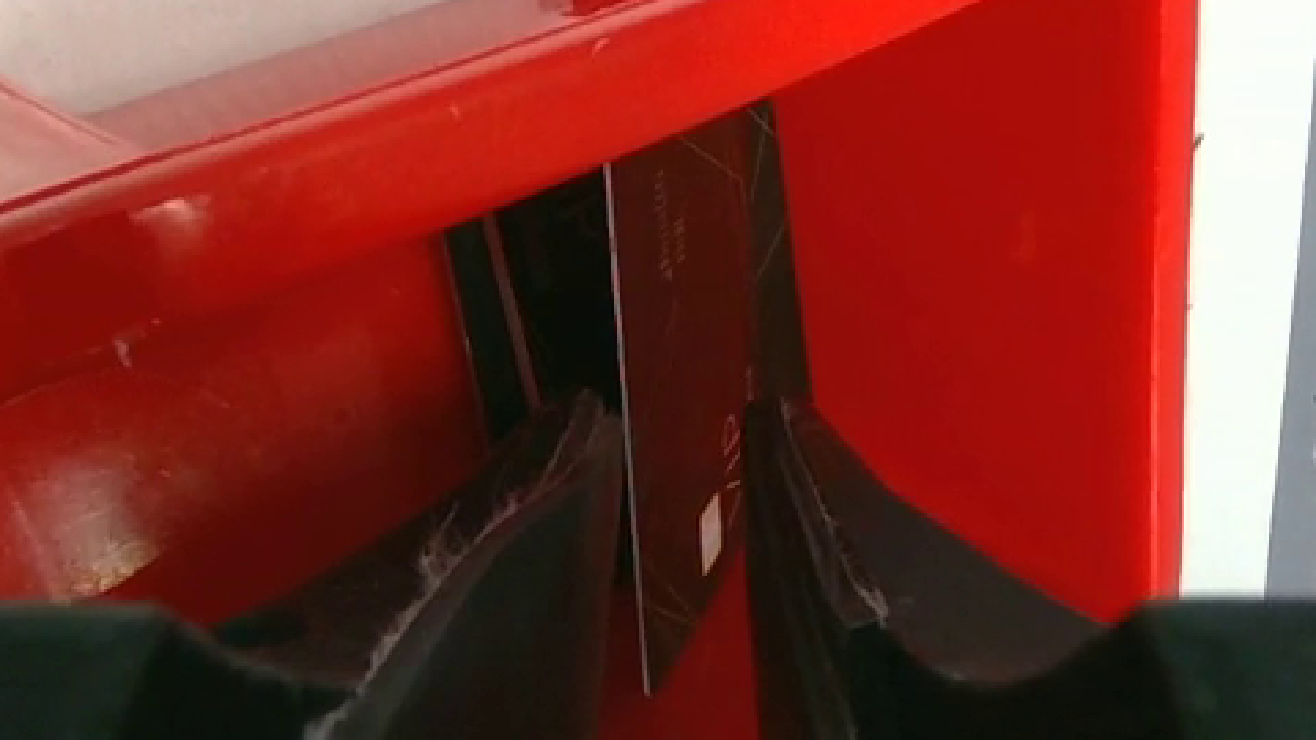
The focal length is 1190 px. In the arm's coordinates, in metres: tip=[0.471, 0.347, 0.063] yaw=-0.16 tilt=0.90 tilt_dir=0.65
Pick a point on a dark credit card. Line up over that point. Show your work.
Dark credit card: at (678, 187)
Spot straight below the gripper: (648, 397)
Offset right in the image ≈ 0.009 m
Offset up in the image ≈ 0.026 m
Image right, in the arm's axes = (cos(yaw), sin(yaw)) = (cos(-0.16), sin(-0.16)) = (0.987, -0.159)
Image up, in the arm's axes = (-sin(yaw), cos(yaw)) = (0.159, 0.987)
Move = offset right × image right + offset up × image up = 0.009 × (0.987, -0.159) + 0.026 × (0.159, 0.987) = (0.013, 0.024) m
Goal = tip + move = (0.471, 0.347) + (0.013, 0.024) = (0.484, 0.371) m
Distance to move = √(0.013² + 0.024²) = 0.027 m
Lined up before moving (within 0.02 m)? 0.027 ≥ 0.02, so no
